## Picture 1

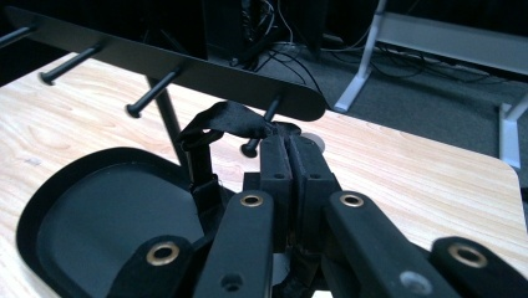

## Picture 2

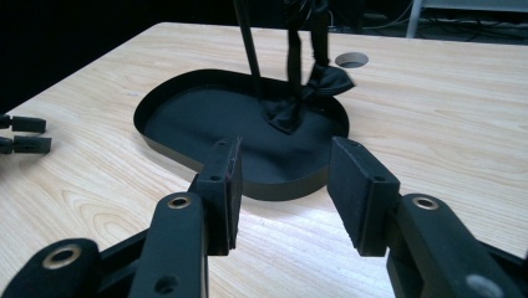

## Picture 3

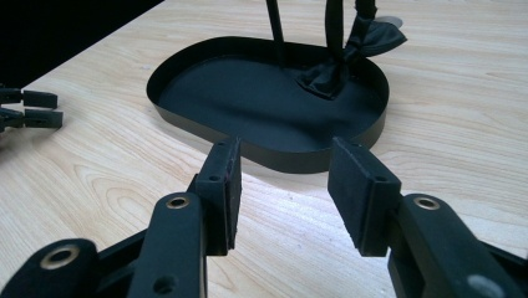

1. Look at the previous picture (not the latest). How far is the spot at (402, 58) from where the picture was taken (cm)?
39.2 centimetres.
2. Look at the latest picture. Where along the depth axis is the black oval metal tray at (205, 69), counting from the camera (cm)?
38.9 centimetres.
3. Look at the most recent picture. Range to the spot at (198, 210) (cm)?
6.7 centimetres.
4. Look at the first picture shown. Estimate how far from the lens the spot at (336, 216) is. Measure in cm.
6.7 centimetres.
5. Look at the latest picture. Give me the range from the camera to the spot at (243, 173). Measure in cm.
25.1 centimetres.
